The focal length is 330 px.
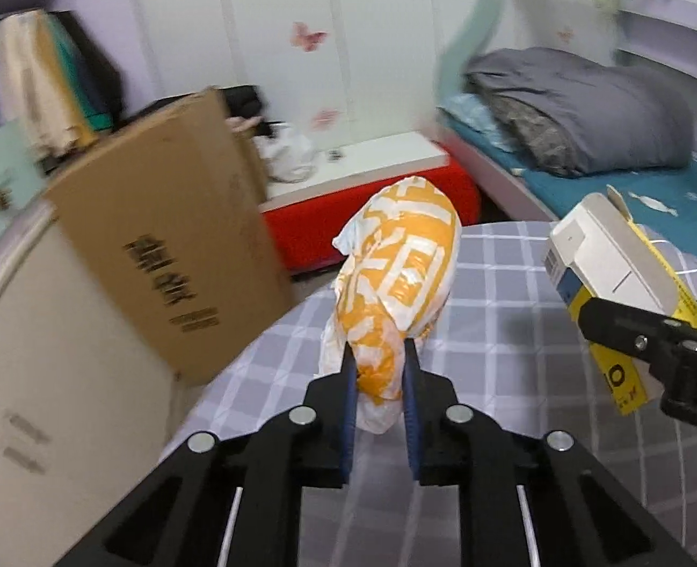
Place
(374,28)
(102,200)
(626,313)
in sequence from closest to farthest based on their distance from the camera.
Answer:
1. (626,313)
2. (102,200)
3. (374,28)

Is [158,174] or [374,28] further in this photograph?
[374,28]

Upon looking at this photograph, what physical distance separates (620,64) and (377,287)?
2.094 m

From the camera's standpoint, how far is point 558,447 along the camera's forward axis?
0.058 m

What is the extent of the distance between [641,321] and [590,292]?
0.038 meters

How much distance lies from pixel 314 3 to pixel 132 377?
4.615 ft

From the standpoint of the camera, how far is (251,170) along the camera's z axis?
1.021m

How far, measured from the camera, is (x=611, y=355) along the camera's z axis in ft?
0.369

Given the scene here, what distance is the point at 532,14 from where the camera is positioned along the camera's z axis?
3.066ft

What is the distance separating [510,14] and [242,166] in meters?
1.298

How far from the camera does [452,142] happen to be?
1243 millimetres

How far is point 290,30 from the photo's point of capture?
959mm

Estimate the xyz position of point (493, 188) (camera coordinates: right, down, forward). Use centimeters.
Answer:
(49.9, -32.9, 103.6)

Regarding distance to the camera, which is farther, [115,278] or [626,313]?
[115,278]

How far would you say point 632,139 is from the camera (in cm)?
67.2

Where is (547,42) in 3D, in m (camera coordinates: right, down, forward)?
(0.910, -1.130, 1.025)

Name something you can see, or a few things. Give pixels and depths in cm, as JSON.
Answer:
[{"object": "orange bag", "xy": [401, 253], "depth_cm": 14.0}, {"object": "wrapper", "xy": [396, 280], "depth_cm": 13.2}, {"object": "table", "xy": [508, 339], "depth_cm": 20.0}, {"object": "carton", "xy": [616, 269], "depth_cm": 11.2}]

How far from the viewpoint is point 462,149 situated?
3.876 feet
